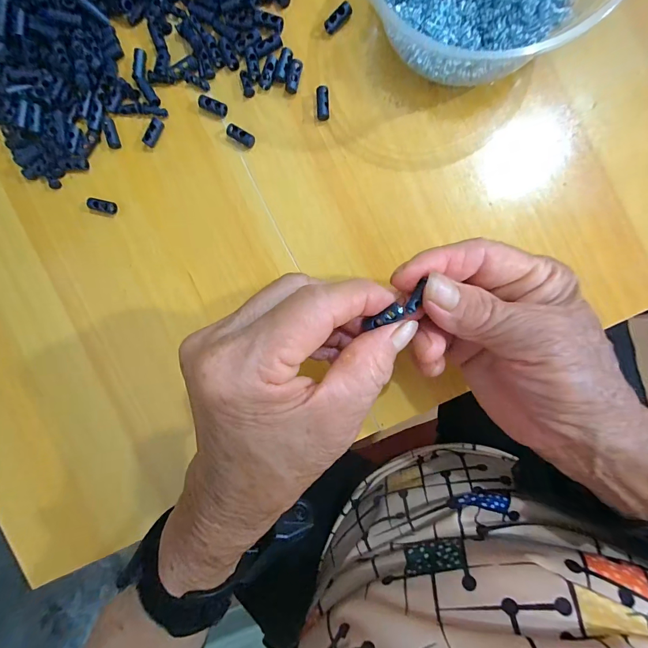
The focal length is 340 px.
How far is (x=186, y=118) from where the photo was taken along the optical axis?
235 mm

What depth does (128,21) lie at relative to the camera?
231mm

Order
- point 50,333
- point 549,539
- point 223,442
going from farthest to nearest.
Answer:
point 50,333 > point 549,539 > point 223,442

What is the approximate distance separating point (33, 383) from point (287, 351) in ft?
0.812

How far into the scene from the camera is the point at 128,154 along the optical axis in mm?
240

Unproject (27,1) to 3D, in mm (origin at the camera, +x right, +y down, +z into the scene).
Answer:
(-191, -207, 221)

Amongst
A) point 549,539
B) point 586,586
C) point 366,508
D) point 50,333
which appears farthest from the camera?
point 366,508

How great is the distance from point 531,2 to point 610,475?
250mm

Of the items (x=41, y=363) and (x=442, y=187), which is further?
(x=41, y=363)

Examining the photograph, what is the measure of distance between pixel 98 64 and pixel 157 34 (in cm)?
4.3

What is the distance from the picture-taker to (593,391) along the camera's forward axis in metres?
0.144

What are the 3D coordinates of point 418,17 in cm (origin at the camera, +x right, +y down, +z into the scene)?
(5.4, -17.7, 19.8)

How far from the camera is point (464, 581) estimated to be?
0.636ft

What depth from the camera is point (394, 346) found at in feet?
0.492

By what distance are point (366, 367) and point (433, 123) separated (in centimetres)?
17.4

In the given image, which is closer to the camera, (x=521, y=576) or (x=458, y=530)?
(x=521, y=576)

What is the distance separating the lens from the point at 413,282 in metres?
0.148

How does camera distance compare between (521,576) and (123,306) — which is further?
(123,306)

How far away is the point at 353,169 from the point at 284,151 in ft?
0.157

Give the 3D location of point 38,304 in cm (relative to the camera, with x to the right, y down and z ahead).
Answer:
(-20.8, -1.4, 24.9)

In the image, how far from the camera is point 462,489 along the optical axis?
0.262m

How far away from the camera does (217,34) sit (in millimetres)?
225

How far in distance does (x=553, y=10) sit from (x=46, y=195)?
338mm
